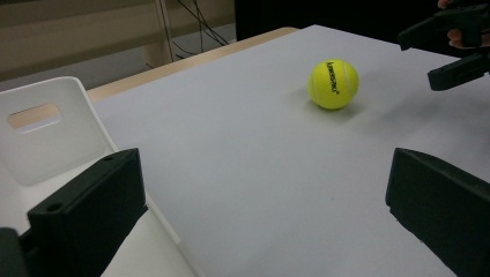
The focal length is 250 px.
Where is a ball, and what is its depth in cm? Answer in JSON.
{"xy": [333, 84], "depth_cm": 32.2}
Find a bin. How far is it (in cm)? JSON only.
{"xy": [46, 126], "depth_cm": 25.4}
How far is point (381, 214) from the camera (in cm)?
23.1
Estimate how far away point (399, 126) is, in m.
0.335
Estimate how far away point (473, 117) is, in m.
0.348
